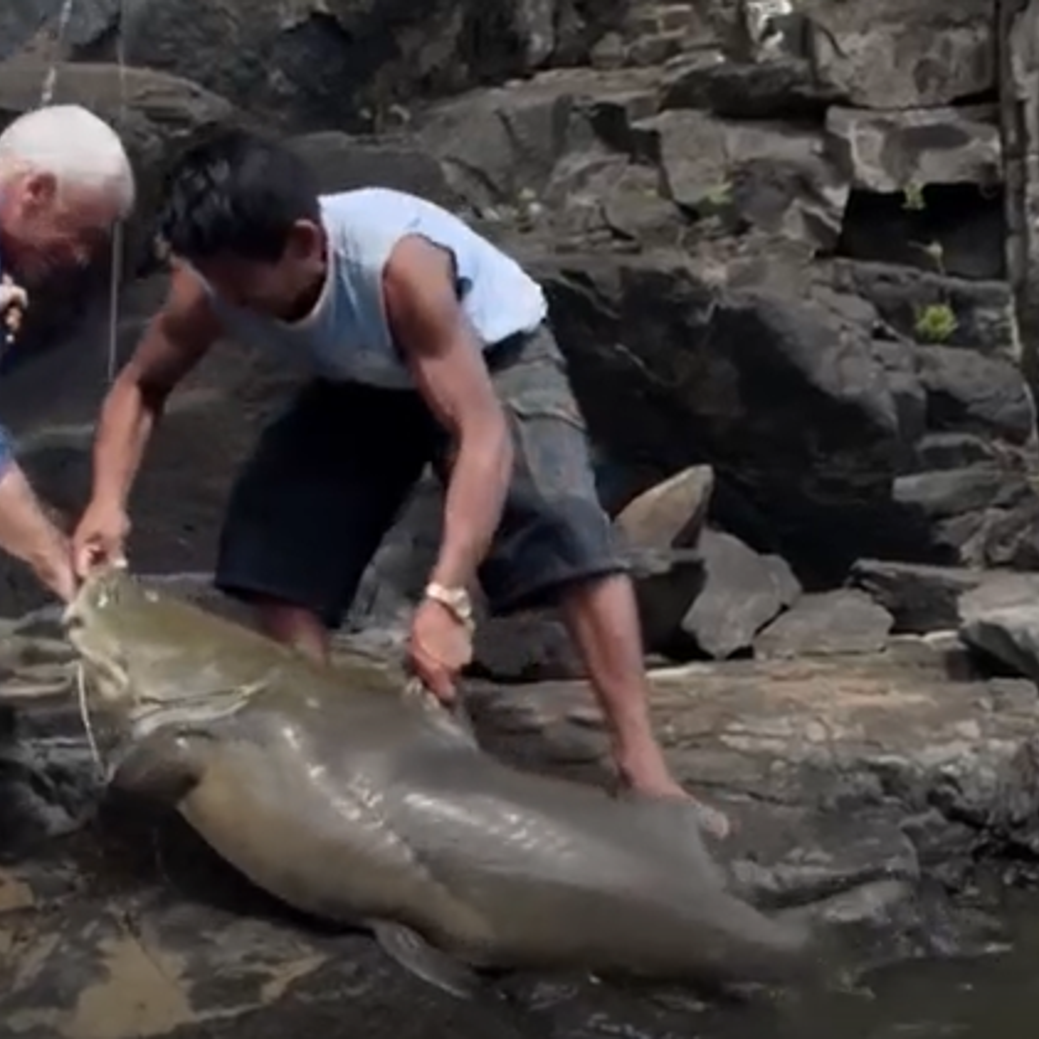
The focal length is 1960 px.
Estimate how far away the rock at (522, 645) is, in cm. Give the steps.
Endpoints: (472, 665), (581, 660)
Physical size ~ 31.6 cm
Apparent size = sqrt((581 - 472)**2 + (665 - 660)**2) = 109 px
Distance = focal length * physical size / apparent size = 1960 * 31.6 / 109 = 568.2 cm
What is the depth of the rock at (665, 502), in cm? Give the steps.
Endpoints: (618, 526), (714, 472)
Physical size ~ 36.0 cm
Apparent size = sqrt((714 - 618)**2 + (526 - 472)**2) = 110 px
Distance = focal length * physical size / apparent size = 1960 * 36.0 / 110 = 641.5 cm
